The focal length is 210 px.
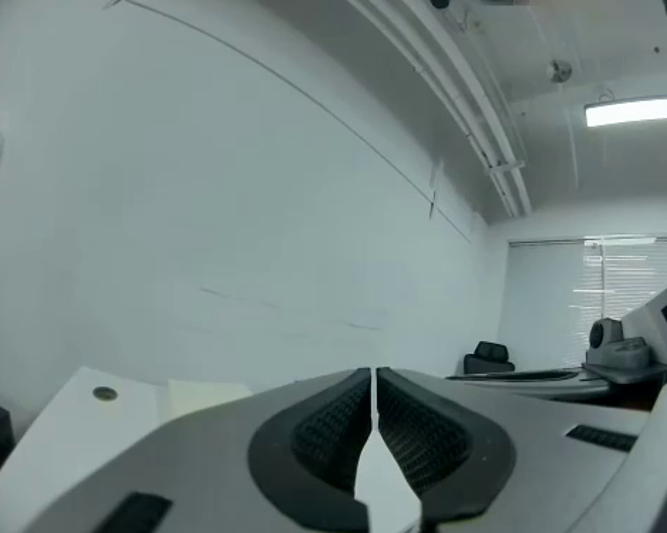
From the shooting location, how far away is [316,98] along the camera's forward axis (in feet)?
3.33

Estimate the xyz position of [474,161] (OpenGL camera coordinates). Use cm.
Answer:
(170.3, 133.1, -213.1)

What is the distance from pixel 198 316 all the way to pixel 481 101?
6.680 ft

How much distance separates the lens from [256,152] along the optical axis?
87.8cm

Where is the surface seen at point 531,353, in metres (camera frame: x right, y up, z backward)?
(1.921, -0.901, -1.503)

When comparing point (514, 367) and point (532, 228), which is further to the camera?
point (532, 228)

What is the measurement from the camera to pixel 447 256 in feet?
5.56

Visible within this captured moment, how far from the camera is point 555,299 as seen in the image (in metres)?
1.44

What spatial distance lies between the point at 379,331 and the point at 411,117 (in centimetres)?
169.4

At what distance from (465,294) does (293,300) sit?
69.81 inches

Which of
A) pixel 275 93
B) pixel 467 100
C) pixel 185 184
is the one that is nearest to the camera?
pixel 185 184

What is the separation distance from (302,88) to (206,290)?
108.9 cm

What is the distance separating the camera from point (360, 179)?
1.18 m

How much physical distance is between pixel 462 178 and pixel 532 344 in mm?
1919

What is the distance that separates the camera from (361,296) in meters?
1.20

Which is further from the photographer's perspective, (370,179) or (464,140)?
(464,140)

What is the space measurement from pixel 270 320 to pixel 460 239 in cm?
181.5

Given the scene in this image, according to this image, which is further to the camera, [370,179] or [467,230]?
[467,230]

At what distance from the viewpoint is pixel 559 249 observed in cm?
150.8

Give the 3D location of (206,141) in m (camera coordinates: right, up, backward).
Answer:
(-0.532, 0.499, -0.766)

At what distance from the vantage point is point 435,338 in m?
1.61

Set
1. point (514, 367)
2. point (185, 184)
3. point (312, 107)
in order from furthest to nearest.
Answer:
point (514, 367) > point (312, 107) > point (185, 184)

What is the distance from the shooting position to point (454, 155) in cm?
185.2
